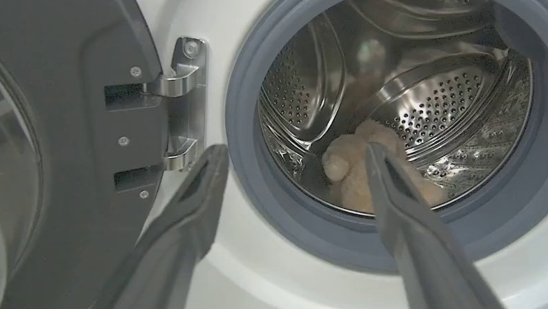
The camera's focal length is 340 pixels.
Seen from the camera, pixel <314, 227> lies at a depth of 41 centimeters.
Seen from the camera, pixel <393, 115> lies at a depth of 70 centimeters.
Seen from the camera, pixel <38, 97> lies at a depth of 23 centimeters.
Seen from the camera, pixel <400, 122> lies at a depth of 70 centimeters.
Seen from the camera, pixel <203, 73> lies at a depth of 32 centimeters.
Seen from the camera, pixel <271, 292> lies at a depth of 43 centimeters.
